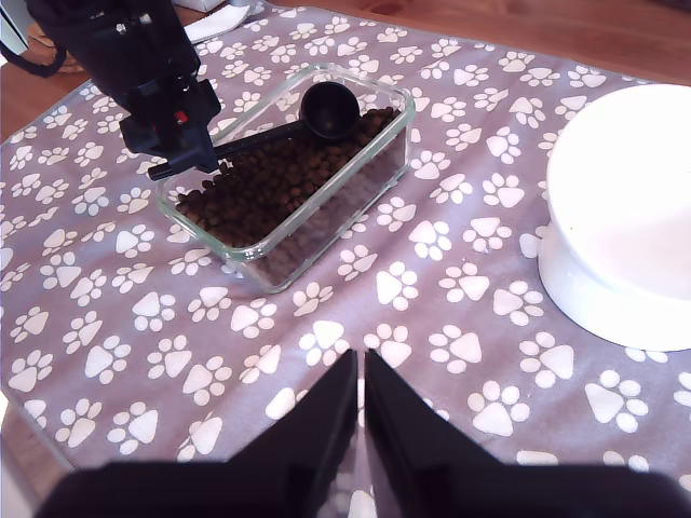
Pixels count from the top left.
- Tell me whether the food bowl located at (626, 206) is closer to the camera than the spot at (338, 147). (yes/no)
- Yes.
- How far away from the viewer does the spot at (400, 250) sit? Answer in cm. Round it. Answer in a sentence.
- The estimated depth of the spot at (400, 250) from the camera is 35 centimeters.
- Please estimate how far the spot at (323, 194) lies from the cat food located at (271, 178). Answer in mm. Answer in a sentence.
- The straight-line distance between the spot at (323, 194) and the cat food located at (271, 178) is 69 millimeters.
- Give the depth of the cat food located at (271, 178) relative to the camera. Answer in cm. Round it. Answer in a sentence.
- The camera sees the cat food located at (271, 178) at a depth of 38 centimeters.
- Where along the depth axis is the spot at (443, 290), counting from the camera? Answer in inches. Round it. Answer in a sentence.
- The camera is separated from the spot at (443, 290) by 13 inches.
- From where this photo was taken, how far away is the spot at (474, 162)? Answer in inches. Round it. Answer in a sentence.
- From where the picture was taken, the spot at (474, 162) is about 15 inches away.
